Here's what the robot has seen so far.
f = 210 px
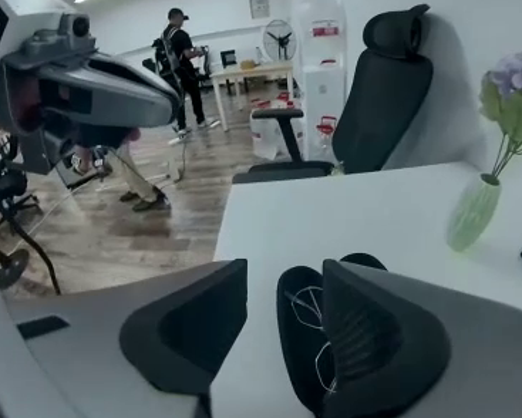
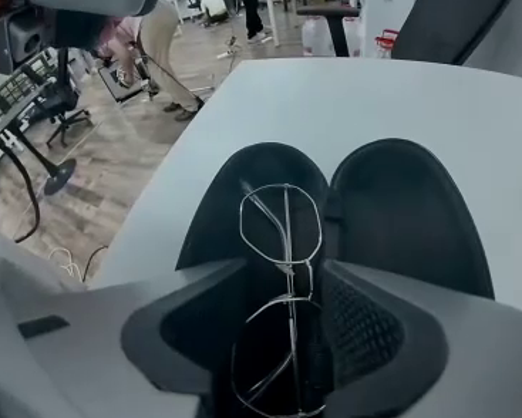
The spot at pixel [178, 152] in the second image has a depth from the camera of 21 centimeters.
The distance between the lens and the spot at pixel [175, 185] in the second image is 19 centimeters.
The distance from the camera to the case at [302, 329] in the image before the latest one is 23 centimeters.
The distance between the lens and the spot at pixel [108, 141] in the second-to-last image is 19 centimeters.
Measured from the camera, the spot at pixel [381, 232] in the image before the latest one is 33 centimeters away.
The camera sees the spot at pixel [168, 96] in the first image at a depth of 14 centimeters.
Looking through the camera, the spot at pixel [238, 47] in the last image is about 240 centimeters away.
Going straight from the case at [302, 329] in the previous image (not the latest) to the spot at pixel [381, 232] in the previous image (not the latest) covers 21 centimeters.
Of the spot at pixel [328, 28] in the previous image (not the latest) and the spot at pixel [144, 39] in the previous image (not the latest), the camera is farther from the spot at pixel [144, 39] in the previous image (not the latest).
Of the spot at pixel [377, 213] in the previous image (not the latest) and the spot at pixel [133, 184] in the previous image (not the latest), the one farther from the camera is the spot at pixel [133, 184] in the previous image (not the latest).
